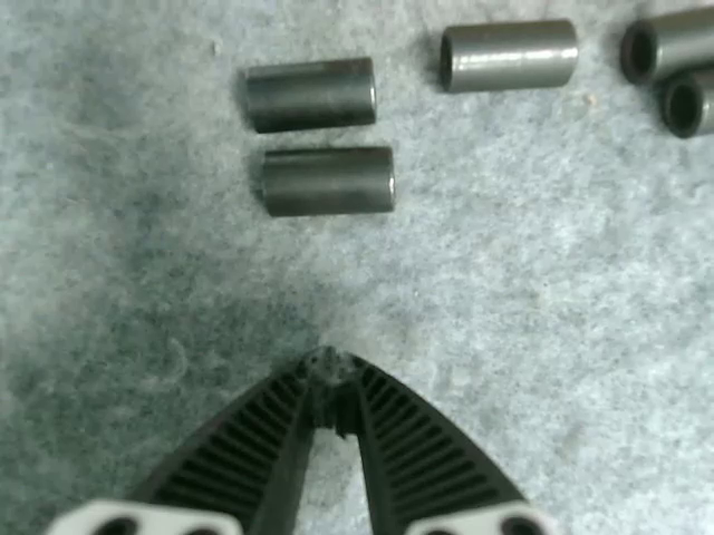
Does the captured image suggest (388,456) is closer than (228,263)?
Yes

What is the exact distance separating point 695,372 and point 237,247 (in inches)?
5.17

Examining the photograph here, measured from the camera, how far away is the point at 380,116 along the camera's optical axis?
148mm

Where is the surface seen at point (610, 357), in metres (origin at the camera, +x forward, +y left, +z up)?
(0.139, -0.066, -0.025)

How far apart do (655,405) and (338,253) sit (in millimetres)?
96

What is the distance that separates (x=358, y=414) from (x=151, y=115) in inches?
4.11

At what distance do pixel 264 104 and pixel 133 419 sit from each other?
0.296ft

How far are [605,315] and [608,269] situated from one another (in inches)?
0.52

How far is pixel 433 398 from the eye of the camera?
0.136 metres

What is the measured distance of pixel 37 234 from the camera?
14.0 cm

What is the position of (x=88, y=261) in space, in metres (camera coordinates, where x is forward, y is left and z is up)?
(0.139, 0.077, 0.002)

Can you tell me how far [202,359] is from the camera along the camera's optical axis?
135 mm

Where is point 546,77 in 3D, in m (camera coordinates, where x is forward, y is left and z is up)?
(0.140, -0.049, 0.053)

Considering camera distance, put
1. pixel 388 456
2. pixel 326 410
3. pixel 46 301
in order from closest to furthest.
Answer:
pixel 388 456 < pixel 326 410 < pixel 46 301

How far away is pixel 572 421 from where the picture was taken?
13.6cm

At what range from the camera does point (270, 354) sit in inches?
5.35

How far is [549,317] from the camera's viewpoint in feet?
0.459

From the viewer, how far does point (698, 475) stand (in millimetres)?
135

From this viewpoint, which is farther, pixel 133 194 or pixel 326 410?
pixel 133 194

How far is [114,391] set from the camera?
13.3 cm

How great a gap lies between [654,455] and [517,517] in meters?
0.084

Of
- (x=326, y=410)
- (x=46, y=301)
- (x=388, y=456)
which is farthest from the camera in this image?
(x=46, y=301)

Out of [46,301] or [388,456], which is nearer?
[388,456]
